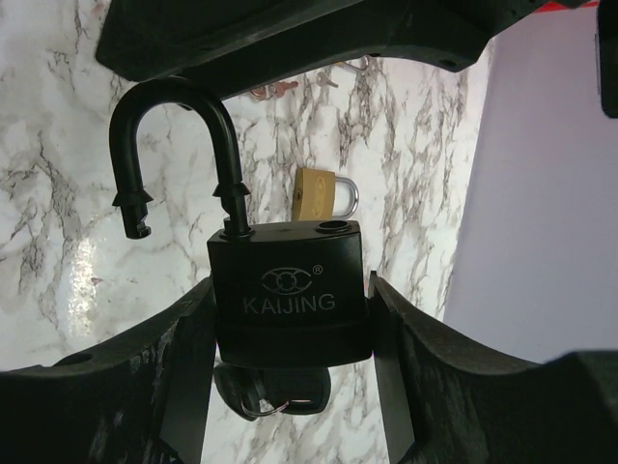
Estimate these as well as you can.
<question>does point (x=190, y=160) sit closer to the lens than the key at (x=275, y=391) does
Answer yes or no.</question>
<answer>No</answer>
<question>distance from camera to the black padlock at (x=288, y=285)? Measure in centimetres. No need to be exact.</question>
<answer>12</answer>
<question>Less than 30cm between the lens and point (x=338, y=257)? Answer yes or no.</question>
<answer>Yes</answer>
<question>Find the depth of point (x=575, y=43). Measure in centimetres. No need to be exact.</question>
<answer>58</answer>
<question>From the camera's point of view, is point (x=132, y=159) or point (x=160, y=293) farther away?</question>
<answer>point (x=160, y=293)</answer>
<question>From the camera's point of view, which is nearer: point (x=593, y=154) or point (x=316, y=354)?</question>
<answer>point (x=316, y=354)</answer>
